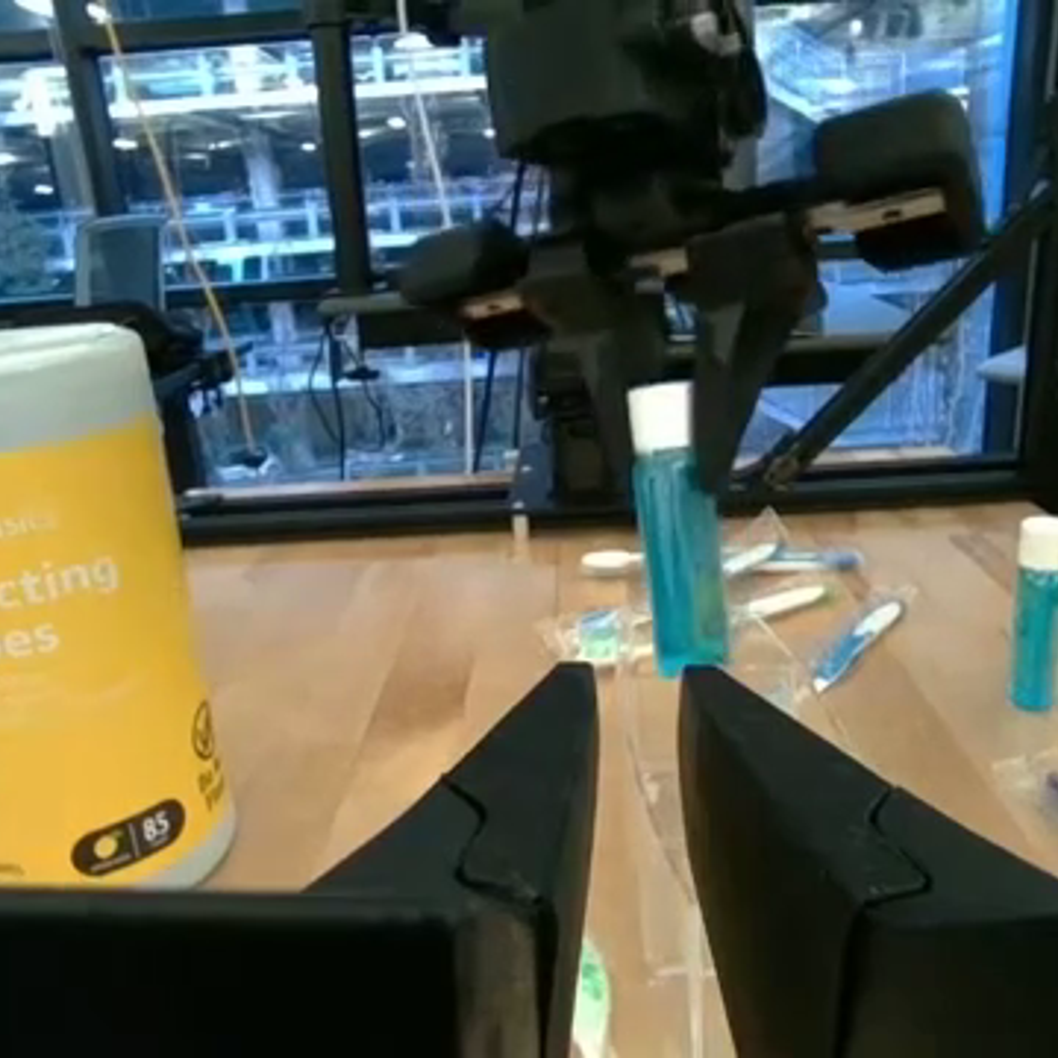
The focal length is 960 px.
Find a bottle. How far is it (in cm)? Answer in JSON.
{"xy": [683, 539], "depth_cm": 29.7}
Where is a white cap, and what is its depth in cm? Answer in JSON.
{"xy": [656, 401], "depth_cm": 29.5}
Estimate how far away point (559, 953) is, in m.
0.07
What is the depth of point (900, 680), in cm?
49.7
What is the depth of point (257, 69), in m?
3.20
